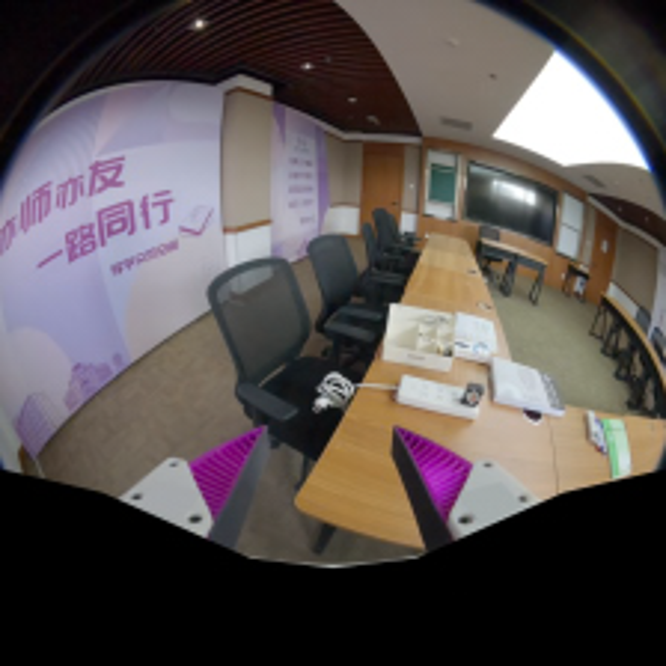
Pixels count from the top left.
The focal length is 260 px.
Estimate, in the real 3D scene, the distance from the wall banner at pixel (135, 224) to the surface at (441, 173).
17.7 ft

what depth is the screen at pixel (503, 203) at
13.4 ft

In three-dimensional space, how far apart are the surface at (325, 141) and the screen at pixel (503, 203)?
12.6 ft

